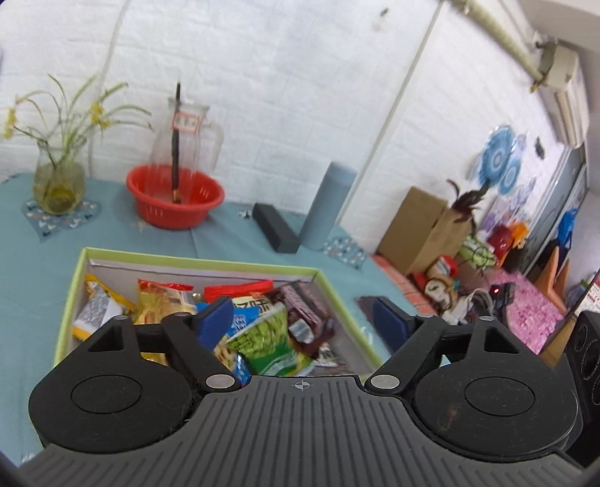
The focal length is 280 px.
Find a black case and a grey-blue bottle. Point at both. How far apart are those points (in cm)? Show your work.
Black case: pixel (276, 232), depth ≈ 53.5 cm
Grey-blue bottle: pixel (328, 204), depth ≈ 55.6 cm
Difference in the image plane ≈ 11.7 cm
Depth difference = 55.6 - 53.5 = 2.1 cm
Total distance = √(difference in the image plane² + depth difference²) = √(11.7² + 2.1²) = 11.9 cm
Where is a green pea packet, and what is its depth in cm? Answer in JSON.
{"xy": [268, 343], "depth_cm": 22.5}
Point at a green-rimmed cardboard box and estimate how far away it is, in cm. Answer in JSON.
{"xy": [195, 263], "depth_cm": 27.5}
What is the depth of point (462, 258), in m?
0.913
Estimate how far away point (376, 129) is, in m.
0.684
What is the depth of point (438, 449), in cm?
3.7
